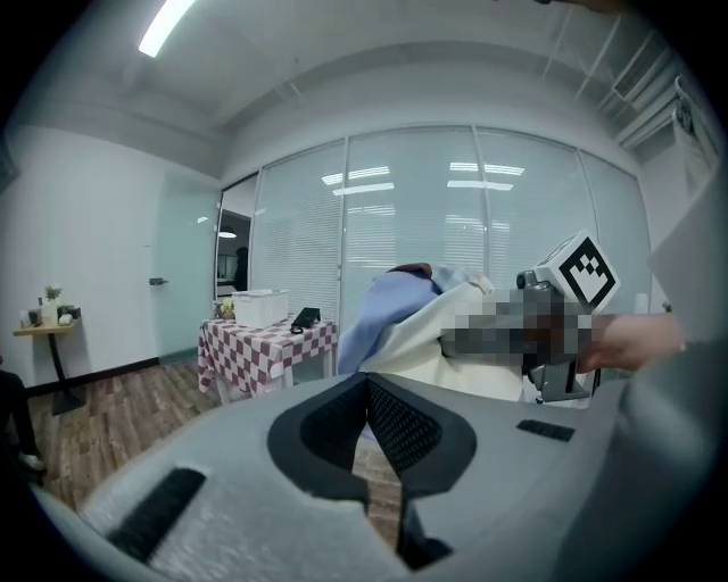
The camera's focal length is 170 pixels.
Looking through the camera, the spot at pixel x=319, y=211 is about 138.3 cm away.
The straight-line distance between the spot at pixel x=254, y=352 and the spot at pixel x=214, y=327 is 42.3 cm.
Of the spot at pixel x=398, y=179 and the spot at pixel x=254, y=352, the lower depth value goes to the spot at pixel x=254, y=352.
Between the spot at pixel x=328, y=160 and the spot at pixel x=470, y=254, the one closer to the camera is the spot at pixel x=470, y=254.
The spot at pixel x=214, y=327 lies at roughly 89.4 cm from the camera.
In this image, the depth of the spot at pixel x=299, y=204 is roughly 144.1 cm.
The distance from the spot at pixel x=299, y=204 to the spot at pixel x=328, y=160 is 48.2 cm.
